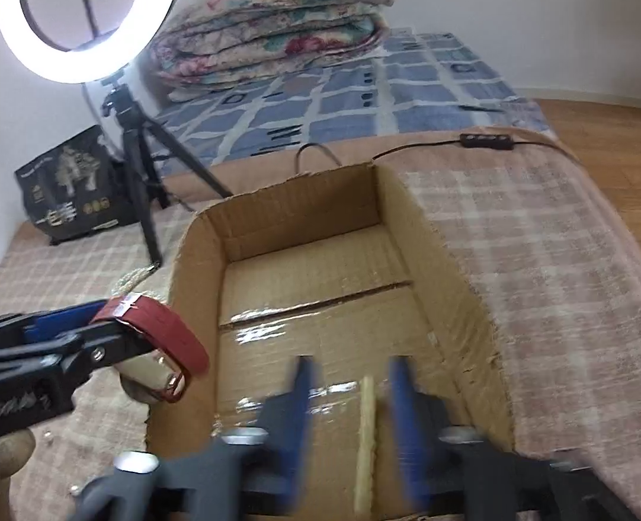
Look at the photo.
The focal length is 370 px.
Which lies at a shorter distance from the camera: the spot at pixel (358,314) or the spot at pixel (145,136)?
spot at pixel (358,314)

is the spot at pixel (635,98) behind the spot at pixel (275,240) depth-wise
yes

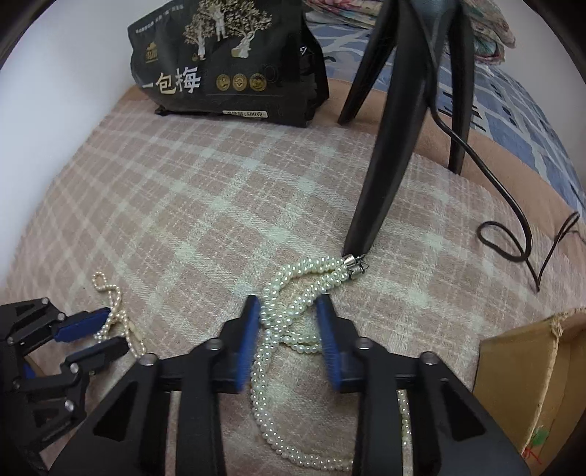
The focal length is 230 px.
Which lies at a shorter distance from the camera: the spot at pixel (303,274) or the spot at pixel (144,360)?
spot at pixel (144,360)

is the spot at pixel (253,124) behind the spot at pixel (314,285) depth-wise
yes

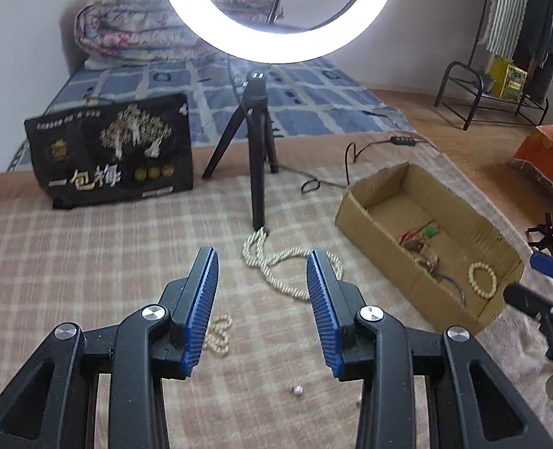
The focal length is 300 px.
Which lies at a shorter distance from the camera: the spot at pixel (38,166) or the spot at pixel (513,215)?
spot at pixel (38,166)

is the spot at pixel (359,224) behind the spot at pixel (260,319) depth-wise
yes

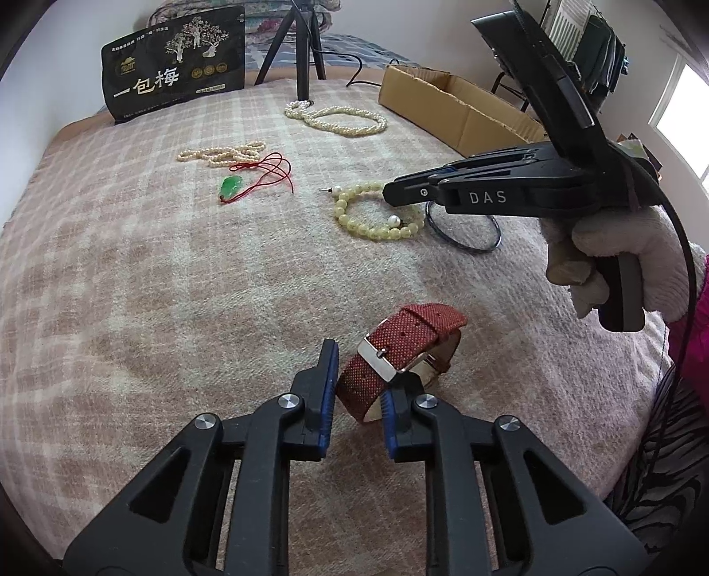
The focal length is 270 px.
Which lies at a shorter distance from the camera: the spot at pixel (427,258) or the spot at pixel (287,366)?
spot at pixel (287,366)

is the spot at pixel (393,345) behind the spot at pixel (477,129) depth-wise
no

